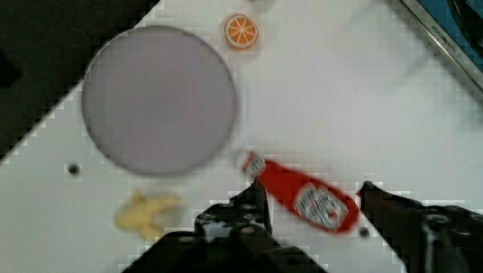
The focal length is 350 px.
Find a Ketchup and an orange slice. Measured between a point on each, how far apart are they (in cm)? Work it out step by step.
Ketchup: at (305, 197), depth ≈ 51.8 cm
Orange slice: at (240, 31), depth ≈ 57.0 cm
Gap in the image plane ≈ 27.7 cm
Depth gap = 57.0 - 51.8 = 5.2 cm
Straight-line distance = √(gap in the image plane² + depth gap²) = √(27.7² + 5.2²) = 28.2 cm
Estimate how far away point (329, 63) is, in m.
0.577
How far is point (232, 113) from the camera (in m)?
0.565
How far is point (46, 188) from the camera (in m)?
0.565
